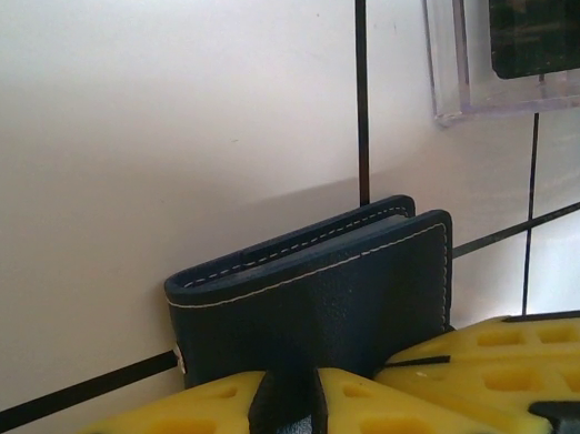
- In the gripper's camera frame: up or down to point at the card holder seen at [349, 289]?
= up
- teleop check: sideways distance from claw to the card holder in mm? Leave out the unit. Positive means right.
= +14
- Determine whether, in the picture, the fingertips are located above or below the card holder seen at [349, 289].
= below
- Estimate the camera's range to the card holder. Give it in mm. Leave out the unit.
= 101
